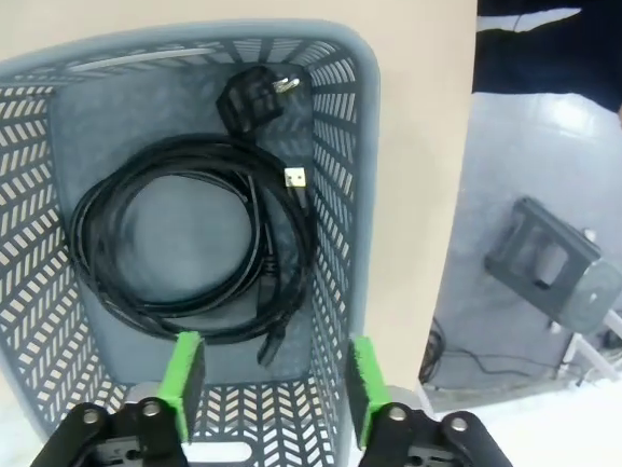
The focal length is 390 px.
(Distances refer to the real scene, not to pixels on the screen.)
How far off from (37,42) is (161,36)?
187mm

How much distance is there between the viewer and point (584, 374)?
1675 mm

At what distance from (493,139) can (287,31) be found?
124.0 centimetres

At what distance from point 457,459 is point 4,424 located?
21.80 inches

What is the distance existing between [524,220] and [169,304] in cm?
130.6

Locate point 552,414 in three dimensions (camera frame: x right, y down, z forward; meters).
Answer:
(0.872, 0.641, 1.115)

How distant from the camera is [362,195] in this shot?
0.558 feet

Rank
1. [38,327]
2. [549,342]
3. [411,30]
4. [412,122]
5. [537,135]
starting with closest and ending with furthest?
[38,327] < [411,30] < [412,122] < [537,135] < [549,342]

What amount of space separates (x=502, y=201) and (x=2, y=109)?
4.603 ft

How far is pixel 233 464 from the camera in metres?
0.271

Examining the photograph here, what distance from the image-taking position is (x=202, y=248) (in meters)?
0.298

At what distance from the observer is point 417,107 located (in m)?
0.278

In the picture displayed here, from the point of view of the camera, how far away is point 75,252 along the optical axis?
275mm

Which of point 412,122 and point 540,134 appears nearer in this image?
point 412,122

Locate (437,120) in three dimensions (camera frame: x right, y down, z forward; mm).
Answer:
(97, -87, 283)

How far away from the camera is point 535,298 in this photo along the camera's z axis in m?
1.160

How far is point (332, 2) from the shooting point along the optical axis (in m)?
0.243

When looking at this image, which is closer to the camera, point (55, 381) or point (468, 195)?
point (55, 381)

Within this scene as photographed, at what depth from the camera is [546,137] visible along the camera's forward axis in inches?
47.52

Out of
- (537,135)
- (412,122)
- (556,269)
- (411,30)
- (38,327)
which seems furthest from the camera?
(556,269)

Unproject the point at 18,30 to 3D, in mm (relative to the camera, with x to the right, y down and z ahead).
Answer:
(-226, -161, 214)

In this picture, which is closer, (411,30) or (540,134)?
(411,30)

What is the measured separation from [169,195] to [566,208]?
1.532 meters
